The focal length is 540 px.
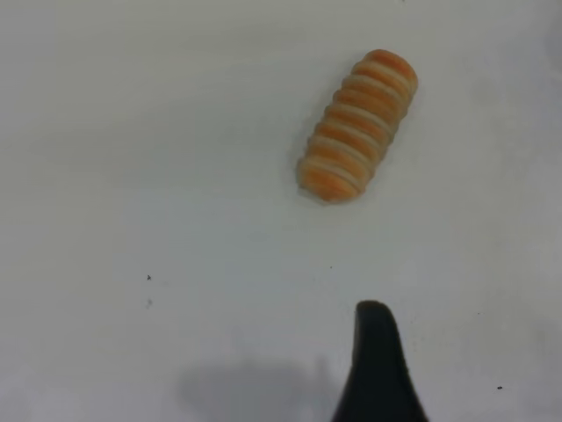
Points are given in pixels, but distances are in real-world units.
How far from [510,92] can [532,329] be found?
0.218m

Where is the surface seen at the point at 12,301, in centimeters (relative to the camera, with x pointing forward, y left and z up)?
(44.7, 22.5, -7.0)

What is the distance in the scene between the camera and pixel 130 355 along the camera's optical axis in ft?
1.426

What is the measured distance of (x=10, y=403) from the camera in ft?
1.390

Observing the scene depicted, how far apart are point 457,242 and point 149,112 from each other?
0.299 meters

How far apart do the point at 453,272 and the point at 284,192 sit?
0.160m

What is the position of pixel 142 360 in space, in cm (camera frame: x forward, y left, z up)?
(43.4, 11.6, -11.4)

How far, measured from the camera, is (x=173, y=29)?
0.526 metres

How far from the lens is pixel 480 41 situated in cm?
52.4

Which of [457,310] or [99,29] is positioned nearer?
[457,310]

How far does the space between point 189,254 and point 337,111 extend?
17.7cm

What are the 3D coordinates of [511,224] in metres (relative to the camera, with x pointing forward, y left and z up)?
(0.469, -0.194, -0.006)

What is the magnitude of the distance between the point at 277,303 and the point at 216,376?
0.075 m

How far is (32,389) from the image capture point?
0.427 m

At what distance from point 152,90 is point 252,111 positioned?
0.096 meters

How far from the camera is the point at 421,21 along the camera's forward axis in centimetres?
53.2

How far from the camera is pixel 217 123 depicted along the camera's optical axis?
0.496 m

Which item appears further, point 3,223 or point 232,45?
point 232,45

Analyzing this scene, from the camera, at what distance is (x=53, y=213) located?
0.470 m

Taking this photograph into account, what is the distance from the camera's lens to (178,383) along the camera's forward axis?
42.8 cm
